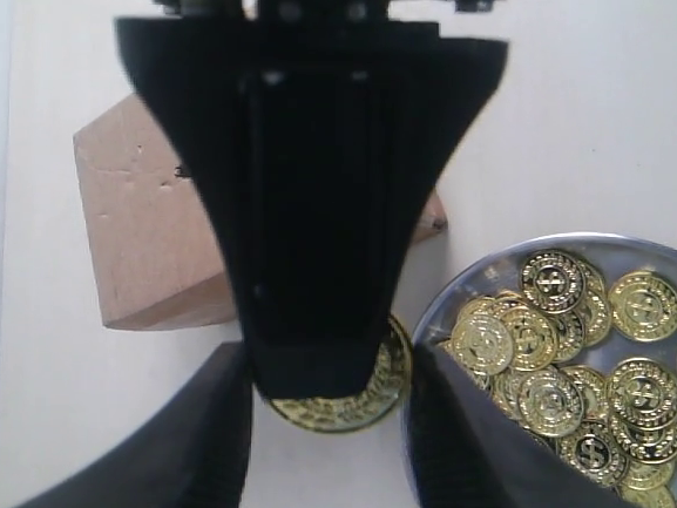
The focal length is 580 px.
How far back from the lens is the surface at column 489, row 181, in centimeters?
34.1cm, roughly.

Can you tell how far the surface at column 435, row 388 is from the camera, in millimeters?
97mm from the camera.

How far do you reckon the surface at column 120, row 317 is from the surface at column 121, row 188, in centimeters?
The distance is about 7.7cm.

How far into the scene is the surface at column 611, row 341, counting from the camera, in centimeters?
Its depth is about 30.2cm.

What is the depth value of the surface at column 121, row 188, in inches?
The depth is 13.6in.

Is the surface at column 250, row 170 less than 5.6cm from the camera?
no

